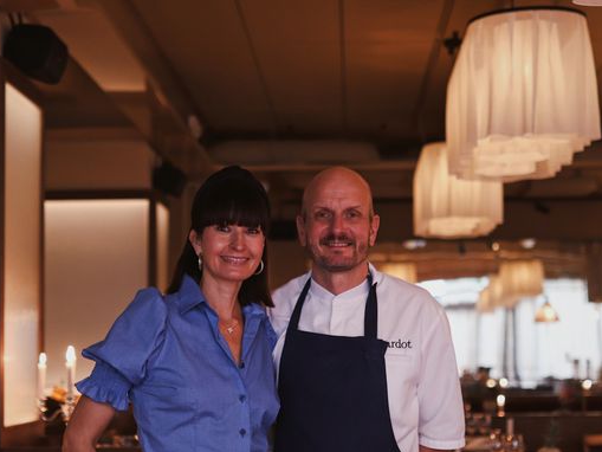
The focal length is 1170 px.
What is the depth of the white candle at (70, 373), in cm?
524.2
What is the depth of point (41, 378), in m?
5.36
